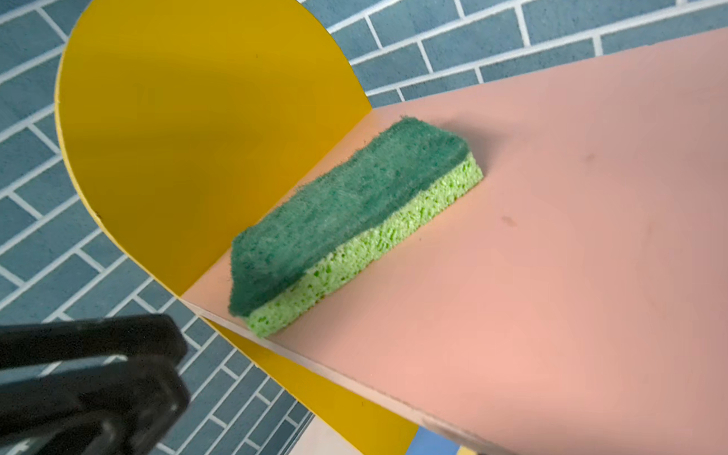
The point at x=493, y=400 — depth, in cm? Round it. roughly 9 cm
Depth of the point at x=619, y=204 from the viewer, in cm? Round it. roughly 11 cm
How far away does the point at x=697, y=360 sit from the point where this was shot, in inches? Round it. roughly 3 in
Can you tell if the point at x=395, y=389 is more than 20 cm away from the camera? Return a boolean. false
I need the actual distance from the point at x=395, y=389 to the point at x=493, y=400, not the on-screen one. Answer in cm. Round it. roughly 3 cm
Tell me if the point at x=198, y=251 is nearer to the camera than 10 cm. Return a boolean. false
